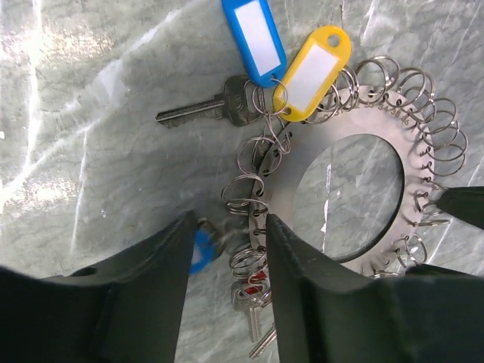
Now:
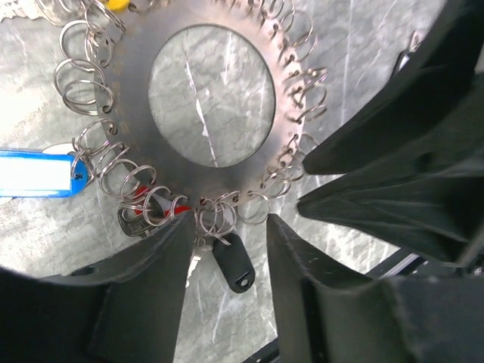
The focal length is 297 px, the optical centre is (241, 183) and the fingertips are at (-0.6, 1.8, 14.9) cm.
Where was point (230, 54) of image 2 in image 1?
[371, 158]
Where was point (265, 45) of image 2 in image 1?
[407, 152]
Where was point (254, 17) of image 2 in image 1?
[407, 126]
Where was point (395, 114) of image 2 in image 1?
out of view
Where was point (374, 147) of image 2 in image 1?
out of view
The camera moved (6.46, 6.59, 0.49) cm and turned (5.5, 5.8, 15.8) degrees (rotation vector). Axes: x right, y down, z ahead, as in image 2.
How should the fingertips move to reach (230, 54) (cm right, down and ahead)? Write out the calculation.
In image 1: (371, 158)
Lens distortion: small
Without the rotation = (371, 158) rotated by (-5.5, -5.8, -15.8) degrees = (329, 158)
Shift in y = 158 - 54 = 104 px
Pixels from centre = 158 - 183 = -25 px
Depth = (focal length * move down - pixels from centre * move ahead) / shift = (297 * 6.59 - (-25) * 0.49) / 104 = (1957.23 - (-12.25)) / 104 = 1969.48 / 104 = 18.9 cm
Right of the camera = (x - centre x) * depth / focal length = (230 - 241) * 18.9 / 297 = -0.7 cm
Down from the camera = (y - centre y) * depth / focal length = (54 - 183) * 18.9 / 297 = -8.2 cm
Offset = (right, down, depth) - fingertips = (-0.7, -8.2, 18.9) - (-0.6, 1.8, 14.9) = (-0.1, -10.0, 4.0) cm
Would closing now pinch that exact spot? no
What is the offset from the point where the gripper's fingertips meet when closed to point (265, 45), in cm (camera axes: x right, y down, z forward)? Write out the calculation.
In image 1: (407, 152)
Lens distortion: small
Without the rotation = (407, 152) rotated by (-5.5, -5.8, -15.8) degrees = (358, 144)
Shift in y = 144 - 45 = 99 px
Pixels from centre = 144 - 183 = -39 px
Depth = (focal length * move down - pixels from centre * move ahead) / shift = (297 * 6.59 - (-39) * 0.49) / 99 = (1957.23 - (-19.11)) / 99 = 1976.34 / 99 = 20.0 cm
Right of the camera = (x - centre x) * depth / focal length = (265 - 241) * 20.0 / 297 = 1.6 cm
Down from the camera = (y - centre y) * depth / focal length = (45 - 183) * 20.0 / 297 = -9.3 cm
Offset = (right, down, depth) - fingertips = (1.6, -9.3, 20.0) - (-0.6, 1.8, 14.9) = (2.2, -11.1, 5.1) cm
Would closing now pinch that exact spot? no
